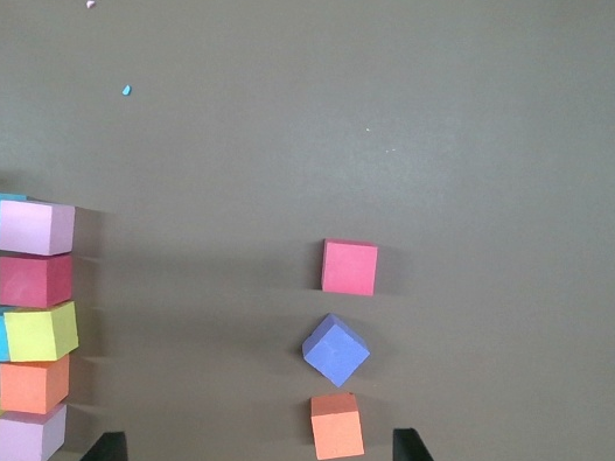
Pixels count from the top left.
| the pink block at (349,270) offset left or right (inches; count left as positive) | -3.3 |
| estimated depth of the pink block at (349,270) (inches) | 20.9 |
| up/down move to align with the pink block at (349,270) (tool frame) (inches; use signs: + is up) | 0.7 |
